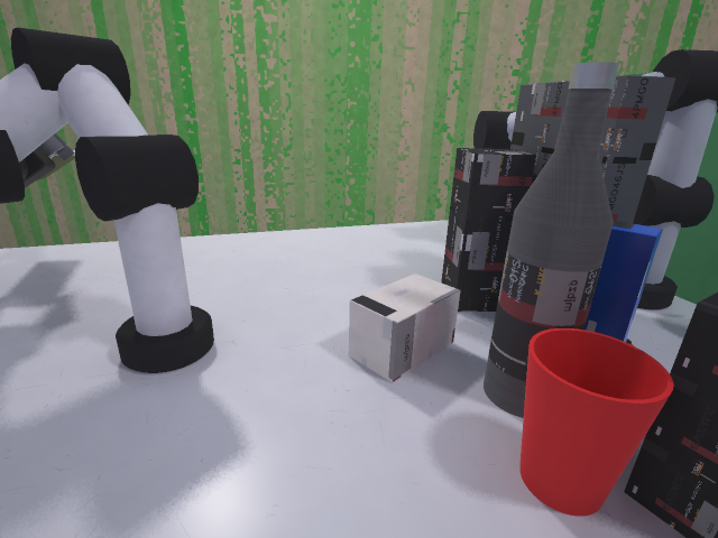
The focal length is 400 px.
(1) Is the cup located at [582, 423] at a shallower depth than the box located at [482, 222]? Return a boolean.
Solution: true
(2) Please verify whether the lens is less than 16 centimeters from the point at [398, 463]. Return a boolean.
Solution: false
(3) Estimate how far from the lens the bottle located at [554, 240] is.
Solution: Roughly 31.1 centimeters from the viewpoint.
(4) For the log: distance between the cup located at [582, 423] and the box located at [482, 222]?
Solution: Around 31.6 centimeters.
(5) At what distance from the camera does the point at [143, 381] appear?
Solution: Roughly 40.6 centimeters from the viewpoint.
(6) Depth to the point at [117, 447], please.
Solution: The depth is 32.8 centimeters.
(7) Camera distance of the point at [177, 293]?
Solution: The camera is 42.1 centimeters from the point at [177, 293].
